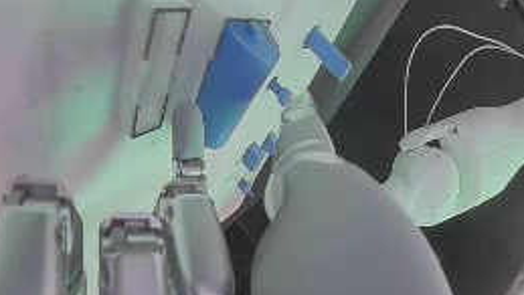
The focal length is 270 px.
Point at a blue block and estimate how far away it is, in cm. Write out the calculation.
Location: (233, 77)
Edges: (207, 73), (256, 92)
Size in pixels = sqrt((256 - 207)^2 + (92 - 73)^2) = 53 px
True size ≈ 2.5 cm
Distance from the camera = focal length * true size / size in pixels = 270 * 2.5 / 53 = 12.7 cm
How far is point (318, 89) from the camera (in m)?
0.411
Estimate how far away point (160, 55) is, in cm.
10.5
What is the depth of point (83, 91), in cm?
9.9
